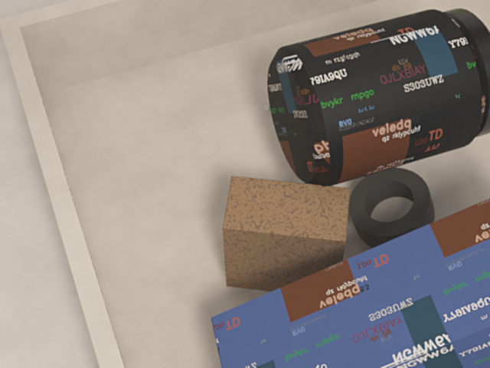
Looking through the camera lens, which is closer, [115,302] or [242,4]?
[115,302]

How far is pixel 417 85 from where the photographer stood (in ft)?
1.672

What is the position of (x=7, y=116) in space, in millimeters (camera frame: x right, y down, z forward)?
(-175, -49, 661)

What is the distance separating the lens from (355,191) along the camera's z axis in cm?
59.3

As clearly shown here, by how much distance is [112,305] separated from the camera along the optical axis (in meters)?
0.571

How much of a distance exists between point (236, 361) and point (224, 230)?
0.083m

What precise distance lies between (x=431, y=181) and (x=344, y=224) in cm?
12.9

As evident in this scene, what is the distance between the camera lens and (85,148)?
64.0 cm

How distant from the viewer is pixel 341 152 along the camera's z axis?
0.507 m

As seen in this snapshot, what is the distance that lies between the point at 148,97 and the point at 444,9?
0.246 meters

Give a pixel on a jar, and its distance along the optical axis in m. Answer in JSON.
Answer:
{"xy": [381, 94], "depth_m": 0.505}

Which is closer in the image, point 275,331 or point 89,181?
point 275,331

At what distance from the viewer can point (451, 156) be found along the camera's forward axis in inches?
24.89

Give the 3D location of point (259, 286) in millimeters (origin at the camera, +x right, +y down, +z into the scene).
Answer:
(9, 65, 570)

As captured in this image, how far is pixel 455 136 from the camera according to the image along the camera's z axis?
1.749ft

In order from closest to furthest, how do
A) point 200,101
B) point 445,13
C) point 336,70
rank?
point 336,70
point 445,13
point 200,101

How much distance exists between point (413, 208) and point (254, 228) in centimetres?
11.6

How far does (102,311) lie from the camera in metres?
0.489
